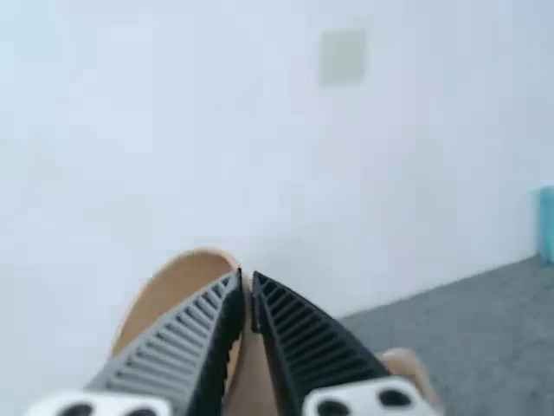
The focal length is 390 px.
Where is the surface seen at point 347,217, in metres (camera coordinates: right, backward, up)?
(0.096, -0.529, -0.011)

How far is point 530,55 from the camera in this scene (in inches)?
18.85

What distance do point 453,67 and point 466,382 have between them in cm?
35.9

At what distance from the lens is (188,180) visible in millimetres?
453

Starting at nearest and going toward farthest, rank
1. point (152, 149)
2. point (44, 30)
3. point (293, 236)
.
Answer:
point (44, 30)
point (152, 149)
point (293, 236)

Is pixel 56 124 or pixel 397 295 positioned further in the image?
pixel 397 295

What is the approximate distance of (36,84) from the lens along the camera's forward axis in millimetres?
378

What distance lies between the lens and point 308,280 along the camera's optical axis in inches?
22.30

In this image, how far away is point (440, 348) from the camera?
469 millimetres

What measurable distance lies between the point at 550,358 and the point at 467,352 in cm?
8.5

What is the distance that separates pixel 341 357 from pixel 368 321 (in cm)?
46.7

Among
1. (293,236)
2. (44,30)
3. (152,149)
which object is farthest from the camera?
(293,236)

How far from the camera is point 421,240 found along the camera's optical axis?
579 millimetres

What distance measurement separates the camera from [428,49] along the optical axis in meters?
0.446

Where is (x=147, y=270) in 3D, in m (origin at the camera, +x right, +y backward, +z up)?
(-0.162, -0.494, -0.077)

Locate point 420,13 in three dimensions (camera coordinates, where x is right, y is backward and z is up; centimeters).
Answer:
(15.5, -42.4, 21.2)

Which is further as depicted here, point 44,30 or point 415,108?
point 415,108

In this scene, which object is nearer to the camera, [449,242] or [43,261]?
[43,261]

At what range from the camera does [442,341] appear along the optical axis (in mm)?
478

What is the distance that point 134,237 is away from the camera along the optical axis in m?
0.470

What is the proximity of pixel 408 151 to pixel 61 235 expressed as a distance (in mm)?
429

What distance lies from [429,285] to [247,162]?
34.3 centimetres

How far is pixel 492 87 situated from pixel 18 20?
521 mm
